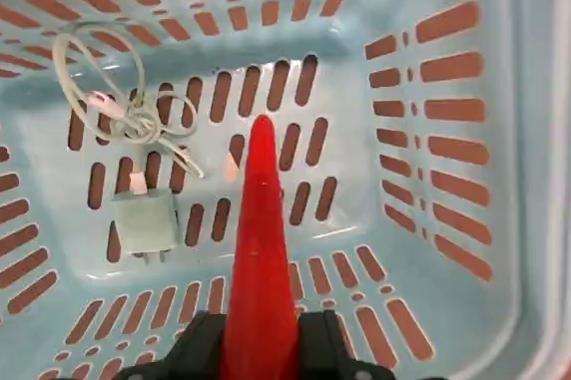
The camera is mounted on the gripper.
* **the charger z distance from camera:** 284 mm
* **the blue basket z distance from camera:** 152 mm
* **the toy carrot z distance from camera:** 137 mm
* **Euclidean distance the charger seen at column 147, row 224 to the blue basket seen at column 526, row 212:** 239 mm
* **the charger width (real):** 44 mm
